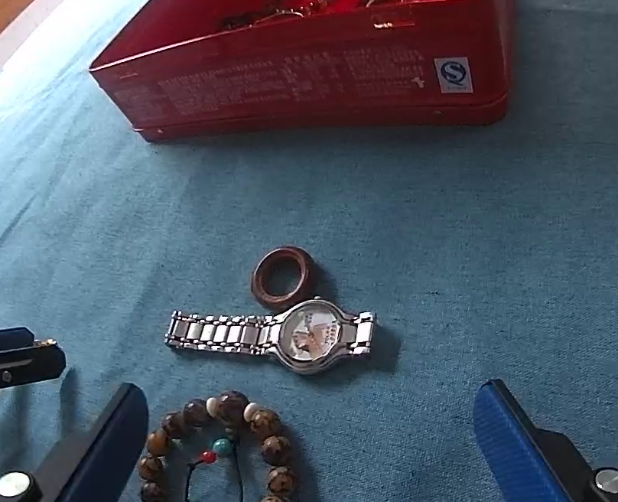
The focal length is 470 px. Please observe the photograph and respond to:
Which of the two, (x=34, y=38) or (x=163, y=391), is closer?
(x=163, y=391)

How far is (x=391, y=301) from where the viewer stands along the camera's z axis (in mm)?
180

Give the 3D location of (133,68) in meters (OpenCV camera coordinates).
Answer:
(-0.103, -0.108, 0.249)

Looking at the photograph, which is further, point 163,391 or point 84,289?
point 84,289

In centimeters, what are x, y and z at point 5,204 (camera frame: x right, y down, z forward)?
(-27.6, -4.3, 36.2)

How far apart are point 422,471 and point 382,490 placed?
15mm

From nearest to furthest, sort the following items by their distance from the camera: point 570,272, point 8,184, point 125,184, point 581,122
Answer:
point 570,272
point 581,122
point 125,184
point 8,184

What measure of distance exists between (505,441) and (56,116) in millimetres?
481

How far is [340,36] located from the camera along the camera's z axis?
191 millimetres

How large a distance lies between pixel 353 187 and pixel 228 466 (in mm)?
133

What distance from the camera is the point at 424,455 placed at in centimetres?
14.3

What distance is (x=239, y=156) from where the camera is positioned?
0.850 ft

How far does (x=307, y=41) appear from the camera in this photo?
19.9cm

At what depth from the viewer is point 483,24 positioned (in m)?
0.165

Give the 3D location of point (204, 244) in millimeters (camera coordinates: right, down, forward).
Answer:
(-53, -3, 233)

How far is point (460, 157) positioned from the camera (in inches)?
7.97

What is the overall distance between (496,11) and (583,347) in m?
0.136

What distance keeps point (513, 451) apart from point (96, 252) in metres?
0.254

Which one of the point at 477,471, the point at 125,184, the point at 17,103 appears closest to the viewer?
the point at 477,471

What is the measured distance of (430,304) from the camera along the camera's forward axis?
0.567 feet

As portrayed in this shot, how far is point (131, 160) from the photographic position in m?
0.305

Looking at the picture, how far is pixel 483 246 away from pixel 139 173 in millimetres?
218

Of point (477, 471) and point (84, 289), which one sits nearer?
point (477, 471)
